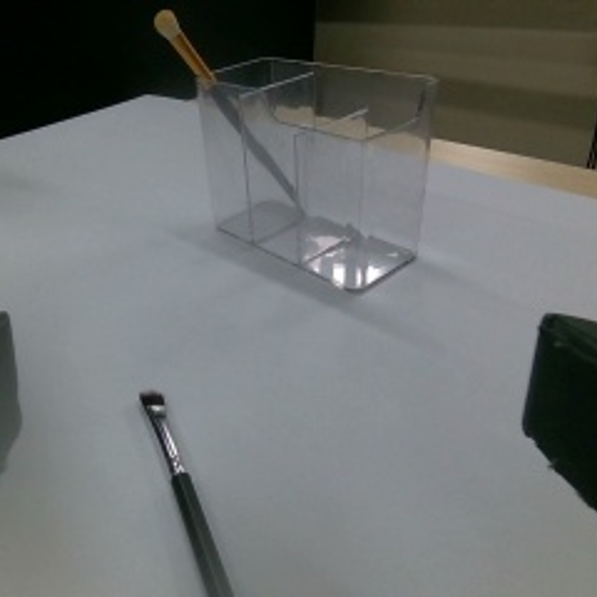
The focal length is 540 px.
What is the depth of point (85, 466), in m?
0.213
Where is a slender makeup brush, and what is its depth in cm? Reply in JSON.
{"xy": [207, 558], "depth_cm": 17.3}
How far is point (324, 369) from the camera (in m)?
0.245
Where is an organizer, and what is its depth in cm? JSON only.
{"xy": [284, 155], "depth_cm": 28.4}
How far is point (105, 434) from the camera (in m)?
0.226
